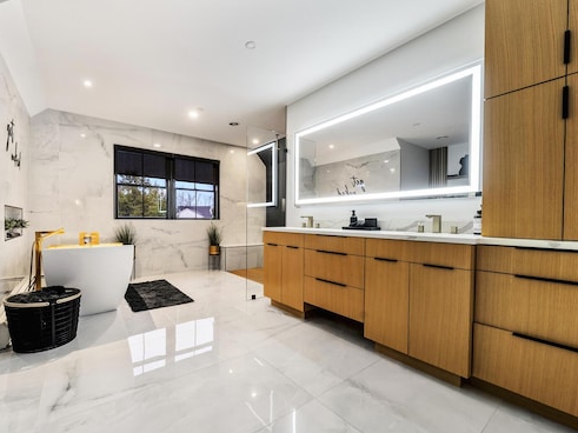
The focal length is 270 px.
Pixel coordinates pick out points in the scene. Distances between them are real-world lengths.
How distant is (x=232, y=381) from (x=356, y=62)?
113 inches

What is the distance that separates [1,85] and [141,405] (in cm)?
281

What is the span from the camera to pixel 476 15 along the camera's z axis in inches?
85.2

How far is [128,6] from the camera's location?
1890 mm

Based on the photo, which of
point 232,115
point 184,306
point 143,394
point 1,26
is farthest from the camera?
point 232,115

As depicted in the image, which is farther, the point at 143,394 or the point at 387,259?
the point at 387,259

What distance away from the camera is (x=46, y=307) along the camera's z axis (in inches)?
69.8

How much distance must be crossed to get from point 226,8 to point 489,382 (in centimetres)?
295

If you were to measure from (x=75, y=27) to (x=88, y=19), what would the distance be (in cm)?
18

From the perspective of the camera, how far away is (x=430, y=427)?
1.37 metres

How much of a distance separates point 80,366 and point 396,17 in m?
3.35

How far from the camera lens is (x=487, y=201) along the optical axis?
173 centimetres

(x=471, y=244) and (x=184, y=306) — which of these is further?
(x=184, y=306)

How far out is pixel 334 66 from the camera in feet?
9.14

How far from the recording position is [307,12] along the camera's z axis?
82.0 inches

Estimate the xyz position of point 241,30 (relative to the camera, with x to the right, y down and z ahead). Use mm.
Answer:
(-408, -1505, 2221)

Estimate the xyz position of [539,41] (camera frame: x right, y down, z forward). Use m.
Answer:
(1.26, -0.89, 1.61)

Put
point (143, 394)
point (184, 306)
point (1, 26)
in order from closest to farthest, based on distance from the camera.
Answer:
point (143, 394), point (1, 26), point (184, 306)

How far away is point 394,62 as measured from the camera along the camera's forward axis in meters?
2.59

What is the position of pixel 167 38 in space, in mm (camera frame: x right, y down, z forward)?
(-1054, -1512, 2249)

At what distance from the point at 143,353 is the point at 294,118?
119 inches

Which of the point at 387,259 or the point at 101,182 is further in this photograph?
the point at 101,182

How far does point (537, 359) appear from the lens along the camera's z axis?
58.1 inches
